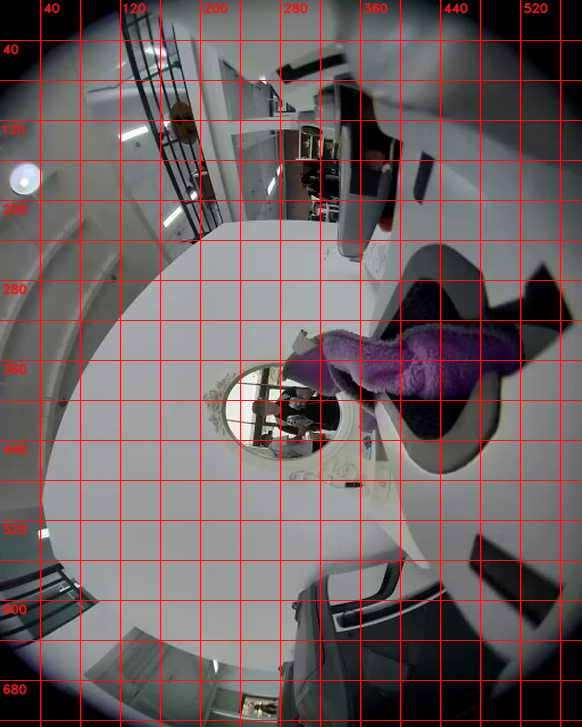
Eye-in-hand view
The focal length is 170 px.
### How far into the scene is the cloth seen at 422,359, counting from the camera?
Depth: 2.7 inches.

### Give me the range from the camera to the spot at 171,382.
Roughly 32.4 inches from the viewpoint.

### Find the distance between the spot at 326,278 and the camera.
Roughly 42.7 inches.

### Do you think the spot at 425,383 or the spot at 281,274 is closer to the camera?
The spot at 425,383 is closer to the camera.

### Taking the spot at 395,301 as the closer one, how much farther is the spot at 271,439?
Roughly 26.8 inches.

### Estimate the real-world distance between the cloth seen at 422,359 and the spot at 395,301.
About 1.2 inches, straight-line.

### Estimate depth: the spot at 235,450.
The depth is 27.7 inches.

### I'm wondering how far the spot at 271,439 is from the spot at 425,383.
I'd say 30.4 inches.

